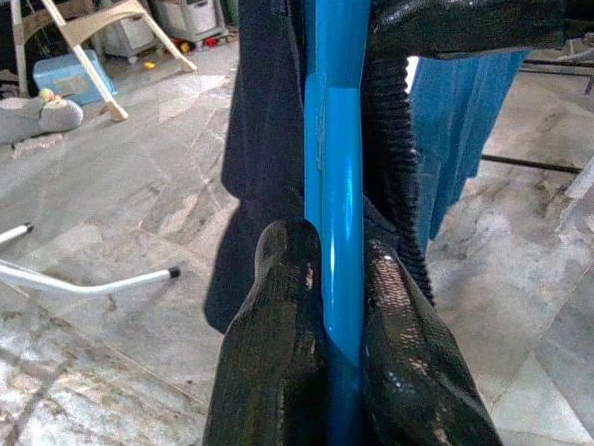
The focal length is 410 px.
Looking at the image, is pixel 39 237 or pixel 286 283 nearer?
pixel 286 283

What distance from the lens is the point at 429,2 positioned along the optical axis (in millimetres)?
127

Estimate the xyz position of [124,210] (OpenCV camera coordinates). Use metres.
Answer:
(-0.537, -0.039, 1.269)

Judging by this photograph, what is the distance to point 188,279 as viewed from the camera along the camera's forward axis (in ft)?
3.416

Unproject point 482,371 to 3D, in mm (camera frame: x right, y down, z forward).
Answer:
(372, 298, 814)

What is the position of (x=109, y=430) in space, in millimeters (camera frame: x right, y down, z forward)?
(-360, 398, 784)

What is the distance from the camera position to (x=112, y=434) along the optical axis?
77.9cm

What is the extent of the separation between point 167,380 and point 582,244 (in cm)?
104.9

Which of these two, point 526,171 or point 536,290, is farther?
point 526,171

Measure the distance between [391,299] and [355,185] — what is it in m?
0.021

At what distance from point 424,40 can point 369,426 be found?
0.387 feet

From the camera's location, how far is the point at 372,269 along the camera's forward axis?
0.073 metres

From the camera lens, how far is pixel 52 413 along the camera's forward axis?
2.685 feet

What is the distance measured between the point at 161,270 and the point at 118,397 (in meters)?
0.334

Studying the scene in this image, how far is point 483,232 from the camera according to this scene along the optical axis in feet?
3.558

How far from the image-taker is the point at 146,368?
871 millimetres

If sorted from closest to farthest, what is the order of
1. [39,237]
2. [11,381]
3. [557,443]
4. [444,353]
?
[444,353]
[557,443]
[11,381]
[39,237]

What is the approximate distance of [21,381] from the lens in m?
0.875

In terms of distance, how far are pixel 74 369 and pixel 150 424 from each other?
23.4cm

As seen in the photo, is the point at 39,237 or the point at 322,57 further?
the point at 39,237

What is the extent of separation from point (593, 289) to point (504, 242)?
214 mm

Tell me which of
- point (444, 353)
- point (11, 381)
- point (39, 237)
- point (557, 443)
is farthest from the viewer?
point (39, 237)

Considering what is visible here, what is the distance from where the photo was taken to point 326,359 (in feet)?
0.202
